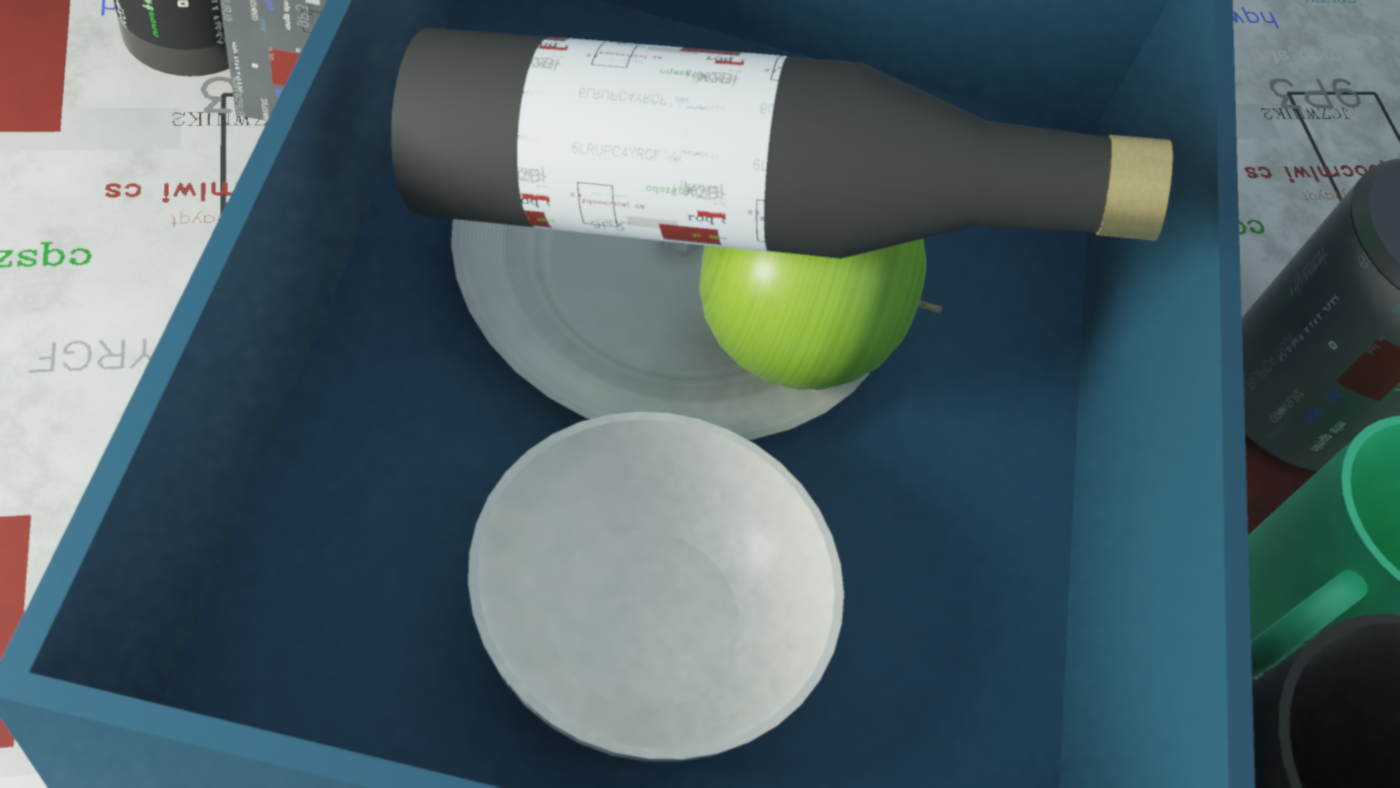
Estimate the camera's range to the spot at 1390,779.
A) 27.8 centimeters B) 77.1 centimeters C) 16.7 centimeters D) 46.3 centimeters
D

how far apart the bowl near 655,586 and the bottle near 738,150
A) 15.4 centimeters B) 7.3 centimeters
A

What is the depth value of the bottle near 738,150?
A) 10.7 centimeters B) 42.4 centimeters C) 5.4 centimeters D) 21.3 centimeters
B

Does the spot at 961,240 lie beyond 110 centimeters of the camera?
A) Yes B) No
B

